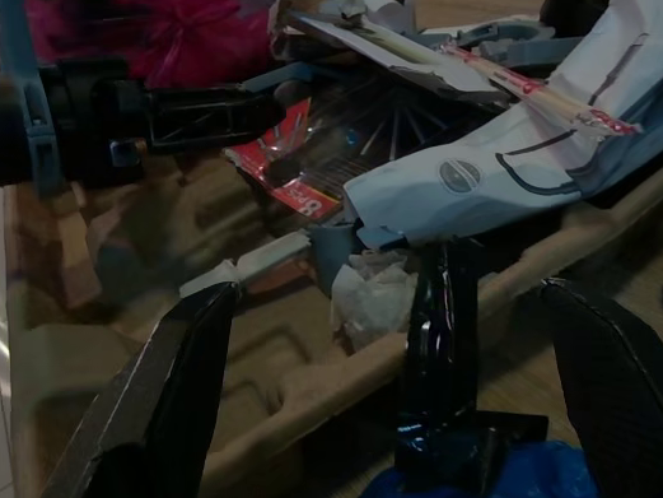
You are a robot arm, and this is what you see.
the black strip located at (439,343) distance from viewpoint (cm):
16
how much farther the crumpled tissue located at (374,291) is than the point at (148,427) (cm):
12
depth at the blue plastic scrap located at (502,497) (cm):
15
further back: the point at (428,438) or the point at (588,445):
point at (428,438)
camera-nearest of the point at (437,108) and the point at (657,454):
point at (657,454)
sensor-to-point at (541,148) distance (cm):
21
